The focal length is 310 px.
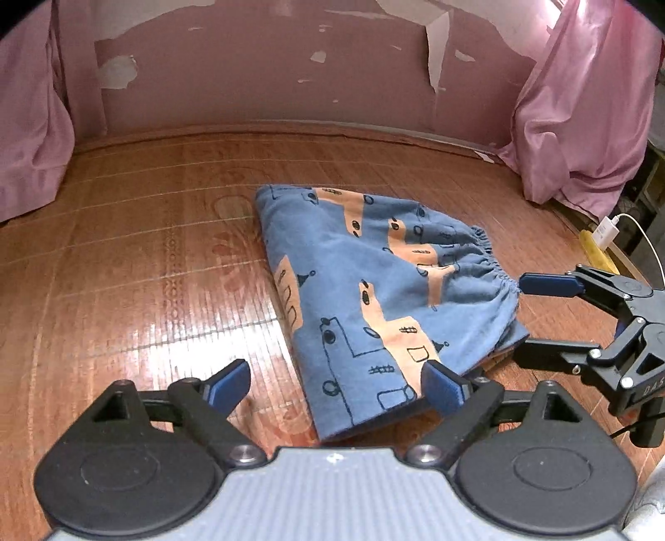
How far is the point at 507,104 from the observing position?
63.6 centimetres

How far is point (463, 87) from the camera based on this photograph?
565 mm

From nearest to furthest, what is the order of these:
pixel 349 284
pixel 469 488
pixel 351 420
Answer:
1. pixel 469 488
2. pixel 351 420
3. pixel 349 284

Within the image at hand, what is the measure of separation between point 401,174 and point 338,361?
359mm

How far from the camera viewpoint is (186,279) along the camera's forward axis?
206 mm

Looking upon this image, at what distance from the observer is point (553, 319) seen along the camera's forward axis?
288mm

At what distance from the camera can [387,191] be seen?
38.0 centimetres

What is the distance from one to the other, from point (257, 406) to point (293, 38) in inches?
21.02

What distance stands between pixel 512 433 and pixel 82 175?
0.441 m

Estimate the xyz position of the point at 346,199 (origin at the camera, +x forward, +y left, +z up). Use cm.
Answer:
(23.3, -0.8, 6.8)

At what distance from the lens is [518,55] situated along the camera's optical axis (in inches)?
20.32

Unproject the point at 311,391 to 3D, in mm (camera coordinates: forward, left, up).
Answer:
(153, 13, -55)

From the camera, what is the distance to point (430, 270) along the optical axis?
217 mm

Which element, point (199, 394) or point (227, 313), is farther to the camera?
point (227, 313)

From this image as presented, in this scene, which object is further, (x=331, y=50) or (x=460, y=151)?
(x=460, y=151)

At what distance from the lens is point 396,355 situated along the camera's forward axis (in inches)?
6.33

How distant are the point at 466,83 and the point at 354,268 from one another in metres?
0.659

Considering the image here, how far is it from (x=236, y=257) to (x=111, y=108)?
0.404 m

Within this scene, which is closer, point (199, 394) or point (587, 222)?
point (199, 394)

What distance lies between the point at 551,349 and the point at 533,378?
108 millimetres

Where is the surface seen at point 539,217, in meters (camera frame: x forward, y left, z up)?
(0.514, -0.412, 0.140)

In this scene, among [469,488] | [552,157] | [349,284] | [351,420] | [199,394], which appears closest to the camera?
[469,488]

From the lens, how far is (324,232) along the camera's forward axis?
0.203 meters
